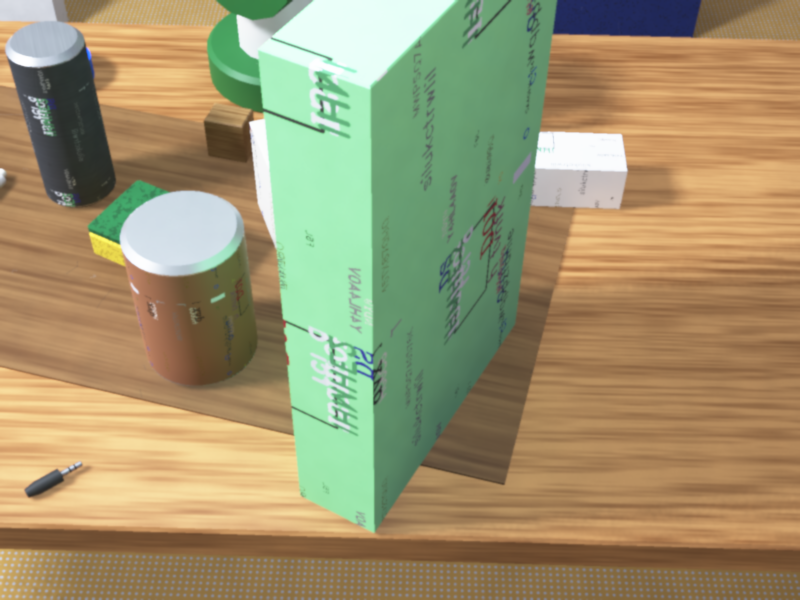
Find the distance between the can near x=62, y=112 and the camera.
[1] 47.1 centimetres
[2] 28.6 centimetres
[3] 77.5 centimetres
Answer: 3
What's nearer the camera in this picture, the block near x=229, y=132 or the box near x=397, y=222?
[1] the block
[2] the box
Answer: 2
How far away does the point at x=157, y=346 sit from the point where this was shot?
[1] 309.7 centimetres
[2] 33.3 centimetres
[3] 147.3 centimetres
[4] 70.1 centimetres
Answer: 4
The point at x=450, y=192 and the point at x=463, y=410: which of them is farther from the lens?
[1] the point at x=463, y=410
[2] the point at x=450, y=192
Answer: 1
